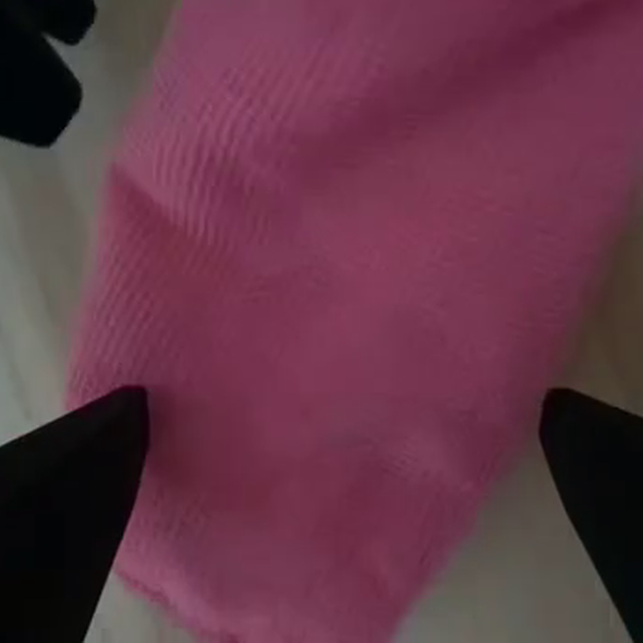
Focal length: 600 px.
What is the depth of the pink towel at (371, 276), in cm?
12.2
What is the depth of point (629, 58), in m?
0.108
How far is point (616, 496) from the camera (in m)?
0.087
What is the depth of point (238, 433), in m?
0.129
